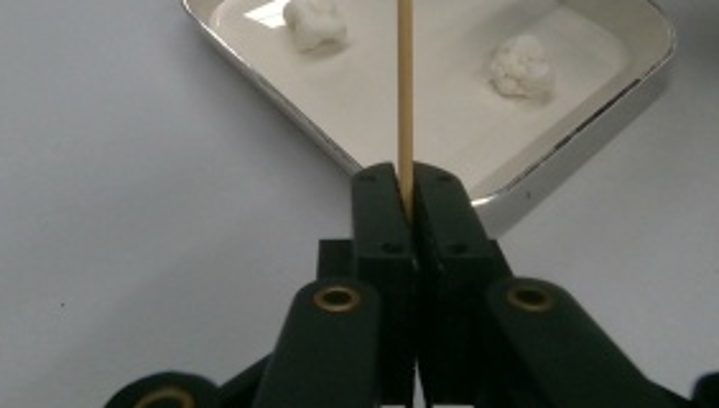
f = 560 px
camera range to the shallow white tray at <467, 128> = 19.4 cm
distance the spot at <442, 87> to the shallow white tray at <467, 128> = 2.1 cm
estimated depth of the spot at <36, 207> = 16.4 cm
